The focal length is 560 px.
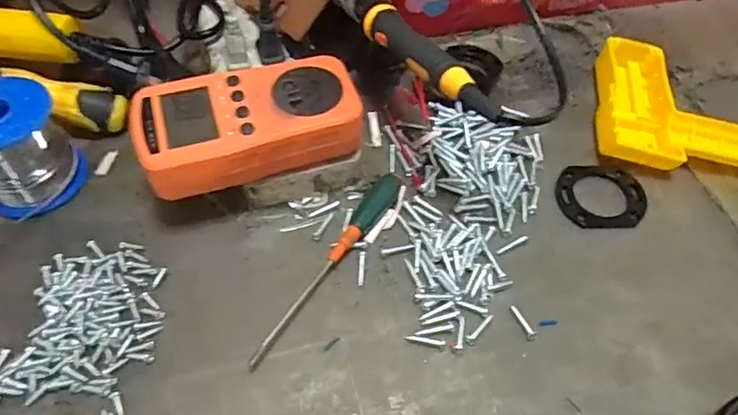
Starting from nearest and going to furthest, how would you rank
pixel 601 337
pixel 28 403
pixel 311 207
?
pixel 28 403, pixel 601 337, pixel 311 207

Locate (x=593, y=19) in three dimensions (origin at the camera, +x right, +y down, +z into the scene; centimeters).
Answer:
(19.8, -16.6, 49.1)

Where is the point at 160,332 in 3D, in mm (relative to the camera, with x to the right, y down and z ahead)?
(-116, 69, 308)

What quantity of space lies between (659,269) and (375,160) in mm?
194

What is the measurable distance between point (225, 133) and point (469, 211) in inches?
6.36

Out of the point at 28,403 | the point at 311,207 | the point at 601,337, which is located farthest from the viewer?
the point at 311,207

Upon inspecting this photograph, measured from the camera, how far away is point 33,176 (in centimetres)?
34.8

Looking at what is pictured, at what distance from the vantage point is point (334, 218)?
358mm

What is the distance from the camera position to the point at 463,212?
0.363 metres

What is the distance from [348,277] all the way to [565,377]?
0.440 feet

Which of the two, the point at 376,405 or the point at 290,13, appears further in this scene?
the point at 290,13

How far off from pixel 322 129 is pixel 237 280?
102 millimetres

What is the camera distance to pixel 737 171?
39.5 cm

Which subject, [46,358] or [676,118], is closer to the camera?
[46,358]

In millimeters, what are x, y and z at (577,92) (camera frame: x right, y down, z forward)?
(162, -89, 431)

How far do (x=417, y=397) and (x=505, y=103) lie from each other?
0.230 metres

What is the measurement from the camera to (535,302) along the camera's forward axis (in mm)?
329

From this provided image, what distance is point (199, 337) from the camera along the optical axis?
0.307 m

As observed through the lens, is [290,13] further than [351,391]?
Yes

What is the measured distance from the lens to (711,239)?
0.358 m

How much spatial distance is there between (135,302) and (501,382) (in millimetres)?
209

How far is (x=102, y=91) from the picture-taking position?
38.2 cm

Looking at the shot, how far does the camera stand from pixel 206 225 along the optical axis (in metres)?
0.351
